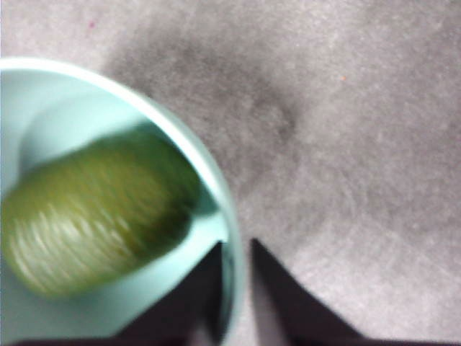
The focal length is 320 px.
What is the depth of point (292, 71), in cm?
12.7
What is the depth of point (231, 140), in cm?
13.8
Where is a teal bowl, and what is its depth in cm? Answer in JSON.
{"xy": [60, 106], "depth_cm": 12.5}
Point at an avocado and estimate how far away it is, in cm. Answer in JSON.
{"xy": [103, 209], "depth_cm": 10.1}
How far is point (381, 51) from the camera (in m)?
0.119
